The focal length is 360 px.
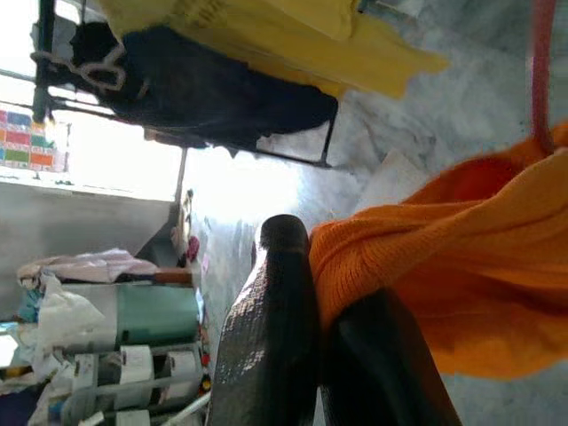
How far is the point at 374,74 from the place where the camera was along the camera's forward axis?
0.78 meters

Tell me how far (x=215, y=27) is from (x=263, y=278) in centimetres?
69.3

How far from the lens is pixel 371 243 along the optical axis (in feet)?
0.22

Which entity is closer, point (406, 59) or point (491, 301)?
point (491, 301)

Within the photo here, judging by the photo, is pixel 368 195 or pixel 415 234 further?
pixel 368 195

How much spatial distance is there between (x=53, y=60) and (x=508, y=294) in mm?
742

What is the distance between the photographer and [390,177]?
100.8 cm

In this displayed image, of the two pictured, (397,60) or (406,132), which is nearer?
(397,60)

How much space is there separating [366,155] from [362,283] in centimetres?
108.1

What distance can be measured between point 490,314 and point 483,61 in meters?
0.88

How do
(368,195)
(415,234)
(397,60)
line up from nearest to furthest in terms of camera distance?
(415,234)
(397,60)
(368,195)

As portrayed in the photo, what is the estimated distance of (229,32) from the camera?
65.8 centimetres

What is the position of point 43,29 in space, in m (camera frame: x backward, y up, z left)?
(-0.596, 0.303, 0.400)

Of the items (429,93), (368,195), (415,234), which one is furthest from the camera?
(368,195)

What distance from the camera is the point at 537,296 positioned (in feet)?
0.35

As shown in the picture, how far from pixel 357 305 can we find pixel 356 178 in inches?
43.35

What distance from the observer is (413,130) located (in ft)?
3.13

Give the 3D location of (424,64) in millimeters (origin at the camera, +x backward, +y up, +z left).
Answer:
(-793, 328, -306)

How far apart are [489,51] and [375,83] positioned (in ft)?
0.87

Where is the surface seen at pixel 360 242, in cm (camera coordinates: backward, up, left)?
(-6.8, -0.6, -1.4)

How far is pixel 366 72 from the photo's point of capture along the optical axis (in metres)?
0.77

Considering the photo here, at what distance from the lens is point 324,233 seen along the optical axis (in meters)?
0.07

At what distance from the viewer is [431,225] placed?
0.226 feet
